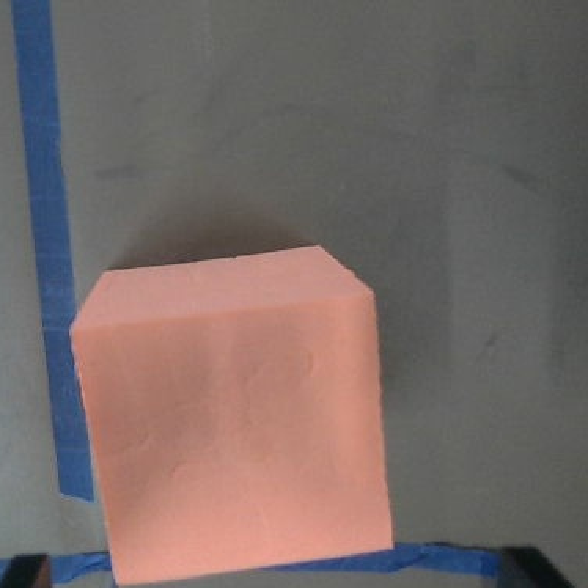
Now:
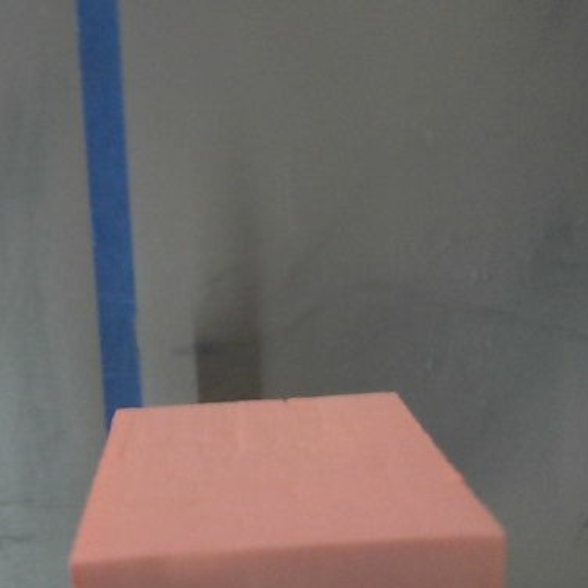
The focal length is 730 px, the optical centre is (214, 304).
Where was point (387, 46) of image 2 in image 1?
out of view
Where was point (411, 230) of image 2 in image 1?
[322, 53]
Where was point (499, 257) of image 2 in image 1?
[406, 81]
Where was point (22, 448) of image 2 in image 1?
out of view
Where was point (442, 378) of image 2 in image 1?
[354, 200]
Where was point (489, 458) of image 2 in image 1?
[399, 279]
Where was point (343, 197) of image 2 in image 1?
[257, 19]
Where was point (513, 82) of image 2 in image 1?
out of view
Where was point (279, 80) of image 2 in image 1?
out of view
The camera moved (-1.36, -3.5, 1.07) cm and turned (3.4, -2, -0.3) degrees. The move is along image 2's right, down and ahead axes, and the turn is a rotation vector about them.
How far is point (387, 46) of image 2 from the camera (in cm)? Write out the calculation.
Match in image 1: out of view, so can't triangulate
Estimated depth ≈ 17.3 cm
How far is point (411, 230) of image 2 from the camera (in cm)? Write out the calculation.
Match in image 1: (322, 53)
Lens distortion: small
Without the rotation = (322, 53) rotated by (-3.4, 2, 0.3) degrees = (347, 100)
Shift in y = 100 - 230 = -130 px
Pixels from centre = 100 - 304 = -204 px
Depth = (focal length * move down - pixels from centre * move ahead) / shift = (730 * (-3.5) - (-204) * 1.07) / (-130) = (-2555 - (-218.28)) / (-130) = -2336.72 / (-130) = 18.0 cm
